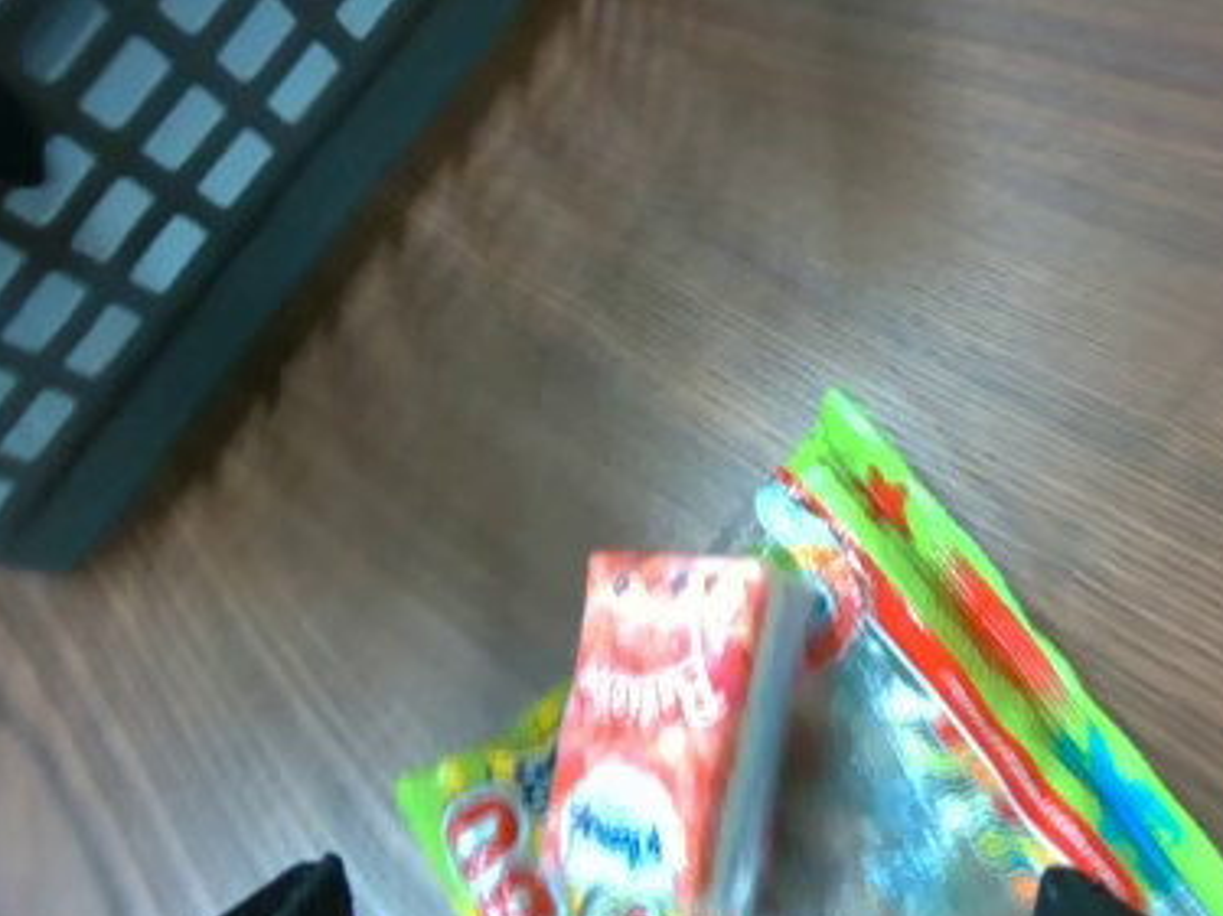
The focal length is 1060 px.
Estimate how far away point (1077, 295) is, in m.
0.27
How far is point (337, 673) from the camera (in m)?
0.33
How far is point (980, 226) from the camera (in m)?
0.29
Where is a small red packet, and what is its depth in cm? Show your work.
Position in the image: (693, 617)
Edges: (641, 894), (705, 558)
Span in pixels = sqrt((705 - 641)^2 + (894 - 558)^2) = 342 px
Real span ≈ 7.0 cm
Depth = focal length * real span / span in pixels = 1060 * 7.0 / 342 = 21.7 cm
